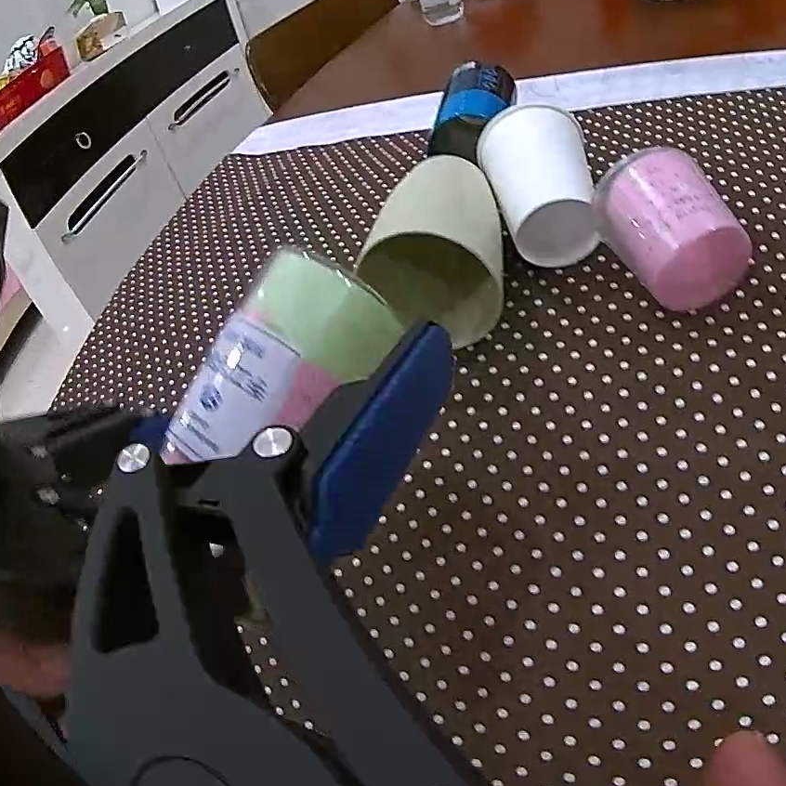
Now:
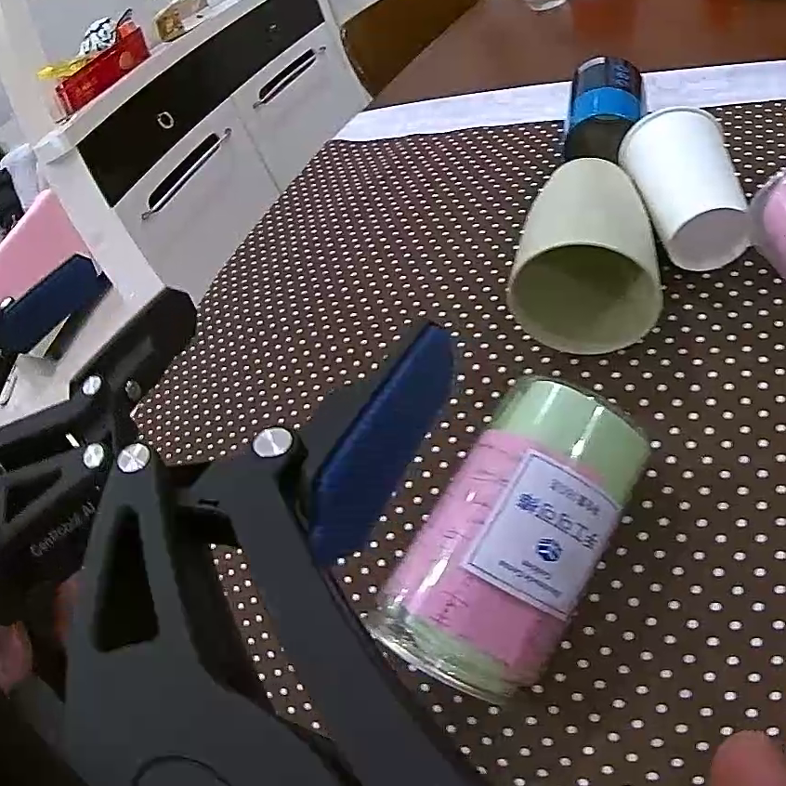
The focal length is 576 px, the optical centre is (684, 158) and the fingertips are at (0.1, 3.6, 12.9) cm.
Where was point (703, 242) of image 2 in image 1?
[551, 235]
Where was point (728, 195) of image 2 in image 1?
[576, 187]
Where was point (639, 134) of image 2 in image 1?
[494, 130]
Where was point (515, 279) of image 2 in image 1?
[358, 272]
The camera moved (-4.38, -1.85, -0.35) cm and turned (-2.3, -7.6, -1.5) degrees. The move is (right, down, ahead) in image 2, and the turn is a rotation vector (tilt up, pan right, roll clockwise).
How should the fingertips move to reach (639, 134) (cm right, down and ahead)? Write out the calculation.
Same point in image 1: (494, 130)
Lens distortion: too large to triangulate
Depth: about 36.6 cm
Right of the camera = (x - centre x) * depth / focal length = (639 - 684) * 36.6 / 576 = -2.9 cm
Down from the camera = (y - centre y) * depth / focal length = (134 - 158) * 36.6 / 576 = -1.5 cm
Offset = (right, down, depth) - fingertips = (-2.9, -1.5, 36.6) - (0.1, 3.6, 12.9) = (-3.0, -5.1, 23.7) cm
If I closed now, would that point be between the fingertips? no
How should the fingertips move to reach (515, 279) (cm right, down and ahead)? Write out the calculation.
Same point in image 1: (358, 272)
Lens distortion: too large to triangulate
Depth: about 27.3 cm
Right of the camera: about -8.4 cm
Down from the camera: about 6.0 cm
Offset = (right, down, depth) - fingertips = (-8.4, 6.0, 27.3) - (0.1, 3.6, 12.9) = (-8.5, 2.4, 14.4) cm
If I closed now, would that point be between the fingertips? no
